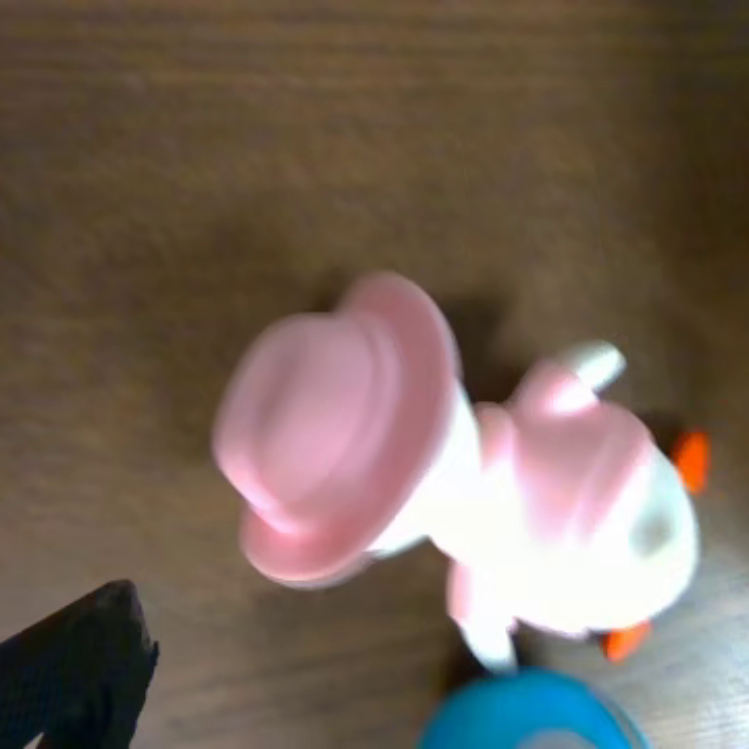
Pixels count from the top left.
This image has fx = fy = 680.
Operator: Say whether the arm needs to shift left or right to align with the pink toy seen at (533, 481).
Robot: The pink toy seen at (533, 481)? right.
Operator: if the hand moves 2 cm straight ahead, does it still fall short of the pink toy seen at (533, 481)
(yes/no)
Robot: yes
